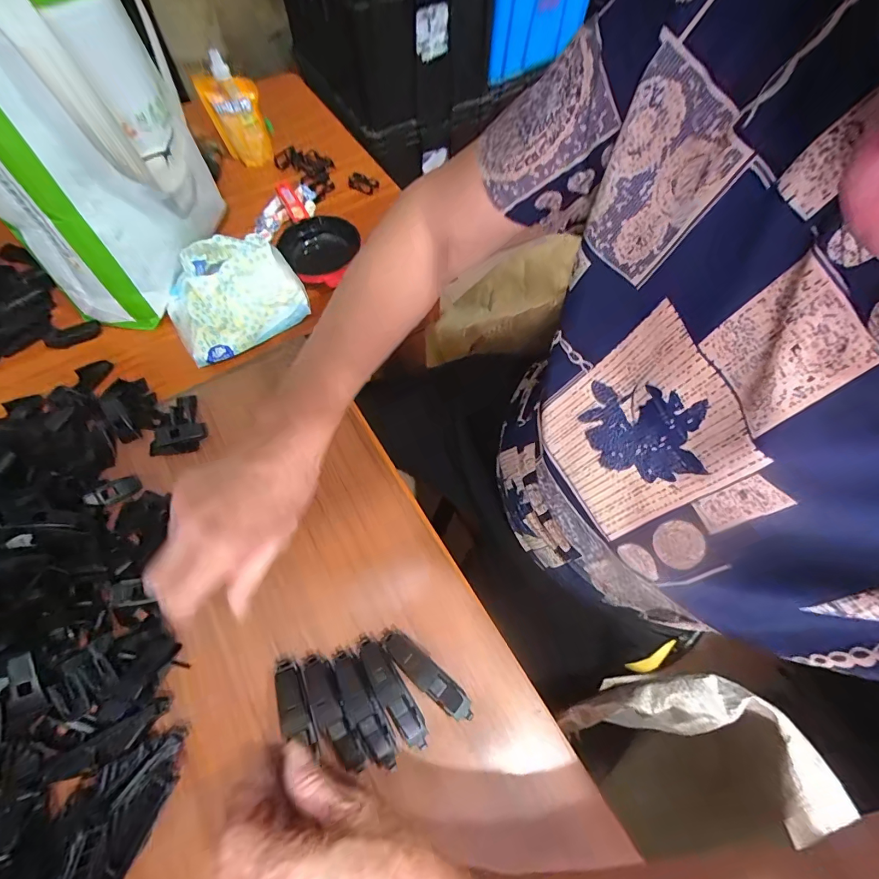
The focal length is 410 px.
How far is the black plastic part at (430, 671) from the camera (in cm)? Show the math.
Edge pixels: (385, 633), (470, 718)
Physical size ~ 9.0 cm
Apparent size = sqrt((470 - 385)**2 + (718 - 633)**2) = 120 px
Distance = focal length * physical size / apparent size = 410 * 9.0 / 120 = 30.8 cm
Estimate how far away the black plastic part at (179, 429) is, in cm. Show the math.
Edge pixels: (179, 396), (179, 454)
Physical size ~ 5.5 cm
Apparent size = 454 - 396 = 58 px
Distance = focal length * physical size / apparent size = 410 * 5.5 / 58 = 38.9 cm
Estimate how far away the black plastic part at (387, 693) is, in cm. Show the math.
Edge pixels: (362, 640), (421, 748)
Physical size ~ 9.0 cm
Apparent size = sqrt((421 - 362)**2 + (748 - 640)**2) = 123 px
Distance = focal length * physical size / apparent size = 410 * 9.0 / 123 = 30.0 cm
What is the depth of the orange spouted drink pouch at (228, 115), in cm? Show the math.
Edge pixels: (209, 49), (270, 163)
Physical size ~ 16.1 cm
Apparent size = sqrt((270 - 209)**2 + (163 - 49)**2) = 129 px
Distance = focal length * physical size / apparent size = 410 * 16.1 / 129 = 51.2 cm
